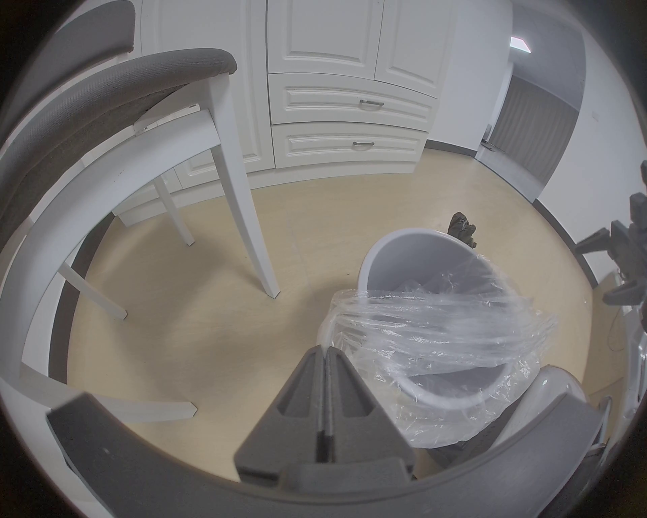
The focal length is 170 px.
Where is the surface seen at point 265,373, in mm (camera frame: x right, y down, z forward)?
(-118, 232, 310)

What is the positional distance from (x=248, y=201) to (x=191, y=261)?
41.2 cm

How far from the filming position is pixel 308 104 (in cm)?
49.9

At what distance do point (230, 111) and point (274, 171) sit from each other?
0.618 m

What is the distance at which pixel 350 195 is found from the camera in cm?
70.7

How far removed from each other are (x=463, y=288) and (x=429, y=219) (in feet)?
1.675

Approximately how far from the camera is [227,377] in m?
0.294

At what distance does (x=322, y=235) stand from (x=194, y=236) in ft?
1.493

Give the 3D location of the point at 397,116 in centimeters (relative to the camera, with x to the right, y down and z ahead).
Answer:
(33.5, -64.1, 60.9)

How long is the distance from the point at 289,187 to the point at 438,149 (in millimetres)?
1718

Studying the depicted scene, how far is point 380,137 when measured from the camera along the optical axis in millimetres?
683

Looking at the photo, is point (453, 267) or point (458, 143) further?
point (458, 143)

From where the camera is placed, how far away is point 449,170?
1071 mm

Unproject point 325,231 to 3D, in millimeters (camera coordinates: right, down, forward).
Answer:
(6, -93, 566)

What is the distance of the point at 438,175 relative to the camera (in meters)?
0.971

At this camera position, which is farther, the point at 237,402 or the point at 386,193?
the point at 386,193

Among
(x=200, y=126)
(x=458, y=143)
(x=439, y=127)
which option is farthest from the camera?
(x=458, y=143)

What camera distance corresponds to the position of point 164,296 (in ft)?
1.271

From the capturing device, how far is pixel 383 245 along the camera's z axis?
0.687 ft

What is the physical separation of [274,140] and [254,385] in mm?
764

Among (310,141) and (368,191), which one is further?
(368,191)

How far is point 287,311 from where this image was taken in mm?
397

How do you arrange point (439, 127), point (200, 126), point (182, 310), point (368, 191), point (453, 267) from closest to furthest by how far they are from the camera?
point (200, 126)
point (453, 267)
point (182, 310)
point (368, 191)
point (439, 127)
